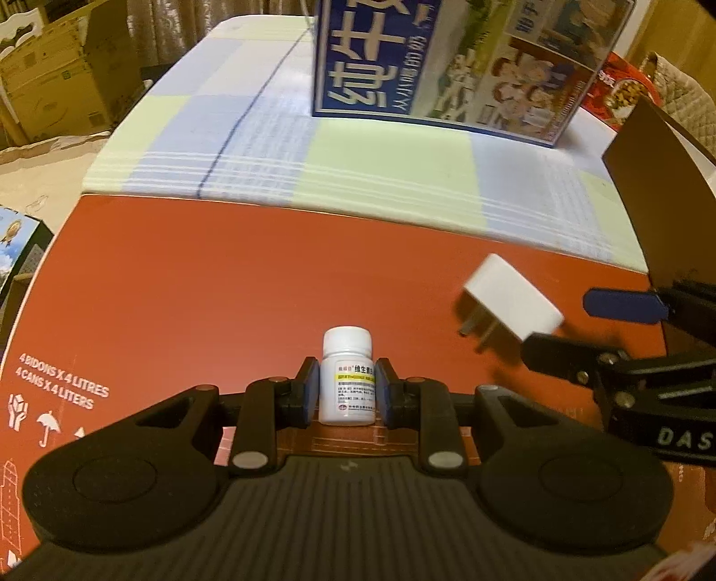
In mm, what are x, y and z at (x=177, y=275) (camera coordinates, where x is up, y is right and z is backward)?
(6, -110, -194)

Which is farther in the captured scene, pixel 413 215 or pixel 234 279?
pixel 413 215

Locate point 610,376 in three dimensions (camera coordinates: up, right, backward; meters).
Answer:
(-0.035, 0.100, -0.095)

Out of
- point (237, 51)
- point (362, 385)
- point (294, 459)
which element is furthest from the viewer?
point (237, 51)

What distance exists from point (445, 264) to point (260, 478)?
7.55 inches

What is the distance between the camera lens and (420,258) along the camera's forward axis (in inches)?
8.67

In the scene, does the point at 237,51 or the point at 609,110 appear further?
the point at 609,110

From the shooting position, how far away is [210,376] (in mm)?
167

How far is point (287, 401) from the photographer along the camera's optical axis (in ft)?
0.337

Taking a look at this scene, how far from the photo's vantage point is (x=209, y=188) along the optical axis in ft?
0.749

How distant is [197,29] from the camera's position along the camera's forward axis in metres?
1.031

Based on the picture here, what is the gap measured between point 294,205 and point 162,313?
0.117m

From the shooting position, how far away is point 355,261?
0.700 feet

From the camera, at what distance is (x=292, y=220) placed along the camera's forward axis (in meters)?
0.223

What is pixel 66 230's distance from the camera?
20.1 centimetres

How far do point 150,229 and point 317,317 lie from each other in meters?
0.139

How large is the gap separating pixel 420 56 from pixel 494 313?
21.5 cm

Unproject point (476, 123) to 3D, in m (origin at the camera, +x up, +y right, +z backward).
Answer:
(0.162, 0.128, -0.291)

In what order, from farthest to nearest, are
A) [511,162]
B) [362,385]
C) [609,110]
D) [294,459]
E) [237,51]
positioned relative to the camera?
1. [609,110]
2. [237,51]
3. [511,162]
4. [362,385]
5. [294,459]

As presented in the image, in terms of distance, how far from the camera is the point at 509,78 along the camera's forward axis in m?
0.240

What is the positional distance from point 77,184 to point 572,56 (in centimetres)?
89.6

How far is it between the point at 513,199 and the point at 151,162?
316 millimetres

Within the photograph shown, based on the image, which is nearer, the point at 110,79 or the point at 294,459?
the point at 294,459
